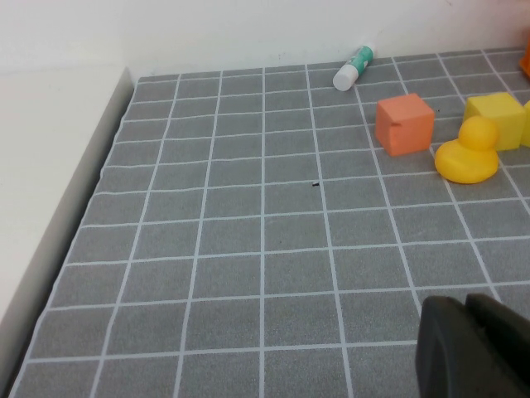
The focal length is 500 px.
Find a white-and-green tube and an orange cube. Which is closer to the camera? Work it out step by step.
White-and-green tube: at (354, 66), depth ≈ 57.7 cm
Orange cube: at (404, 125), depth ≈ 44.1 cm
Depths: 44.1 < 57.7
Answer: orange cube
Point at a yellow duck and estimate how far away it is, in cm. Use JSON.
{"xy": [468, 151], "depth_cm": 41.3}
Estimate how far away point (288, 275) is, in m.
0.362
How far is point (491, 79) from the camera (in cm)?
55.5
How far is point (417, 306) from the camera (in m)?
0.330
